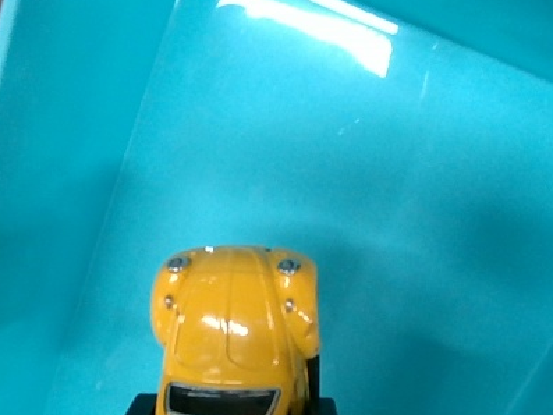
- I need the actual distance from point 347,327 to point 138,198, not the on-screen one. I need it in centimeters.
= 12.1
- I need the actual distance from the yellow beetle car at 229,408 to point 20,14, not the on-screen one. I need it in centimeters.
= 14.0
- I need the actual distance from point 227,126 to point 113,336, not the on-screen one. I need it in centimeters.
= 12.8
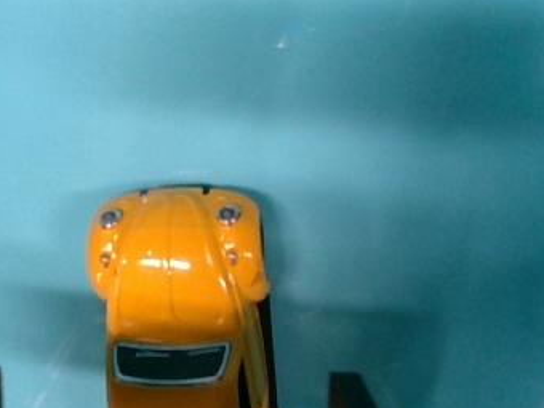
- I need the actual distance from point 40,314 to the car at 183,356, not the on-screen one. I need it in centimeters.
= 6.8
- I need the actual distance from point 268,253 to point 421,5, not the on-screen one. I need it in centimeters.
= 8.0
- I need the actual distance from point 520,4 to point 58,8, not the on-screen one. I need it in centimeters.
= 12.1
